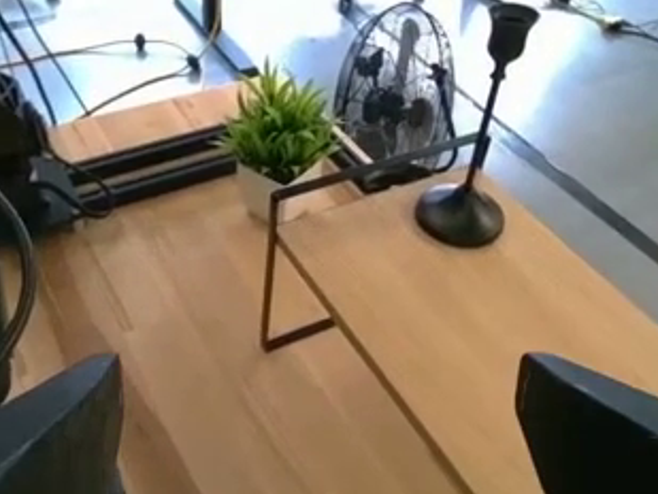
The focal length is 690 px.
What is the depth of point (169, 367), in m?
0.614
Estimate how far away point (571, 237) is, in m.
2.076
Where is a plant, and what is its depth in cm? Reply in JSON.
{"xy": [277, 141], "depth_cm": 66.8}
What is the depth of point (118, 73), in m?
2.622
